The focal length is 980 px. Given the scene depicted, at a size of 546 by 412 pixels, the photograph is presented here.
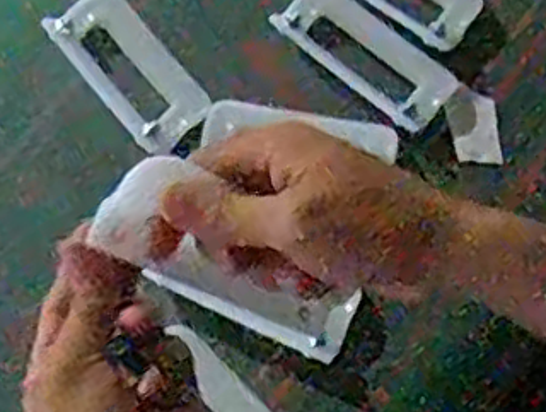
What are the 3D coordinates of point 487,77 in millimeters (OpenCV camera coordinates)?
(138, -82, 623)

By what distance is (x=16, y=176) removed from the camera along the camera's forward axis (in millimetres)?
647

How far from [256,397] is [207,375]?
0.103ft

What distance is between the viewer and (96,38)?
65.0 cm

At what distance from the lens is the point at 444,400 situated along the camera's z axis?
1.787 ft

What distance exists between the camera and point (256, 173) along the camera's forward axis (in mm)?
431

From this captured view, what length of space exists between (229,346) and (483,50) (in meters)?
0.248

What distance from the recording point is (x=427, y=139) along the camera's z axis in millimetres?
611

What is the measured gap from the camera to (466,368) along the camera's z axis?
21.32 inches

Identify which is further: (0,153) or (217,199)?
(0,153)

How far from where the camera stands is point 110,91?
0.638 metres

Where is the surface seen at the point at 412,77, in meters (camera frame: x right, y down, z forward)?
(0.089, -0.082, 0.623)

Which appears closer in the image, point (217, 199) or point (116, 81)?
point (217, 199)

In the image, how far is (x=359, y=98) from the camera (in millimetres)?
623

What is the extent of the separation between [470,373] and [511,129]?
0.546 ft

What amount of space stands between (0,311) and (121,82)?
161 mm

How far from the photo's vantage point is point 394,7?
0.638 meters

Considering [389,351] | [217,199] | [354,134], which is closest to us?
[217,199]

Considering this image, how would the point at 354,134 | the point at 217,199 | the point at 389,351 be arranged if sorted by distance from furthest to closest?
the point at 354,134
the point at 389,351
the point at 217,199

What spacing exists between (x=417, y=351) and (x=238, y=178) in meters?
0.182

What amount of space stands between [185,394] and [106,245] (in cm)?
7.8

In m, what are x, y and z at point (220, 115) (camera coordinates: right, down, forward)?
(-0.033, -0.057, 0.624)

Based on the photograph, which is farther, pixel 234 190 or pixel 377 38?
pixel 377 38
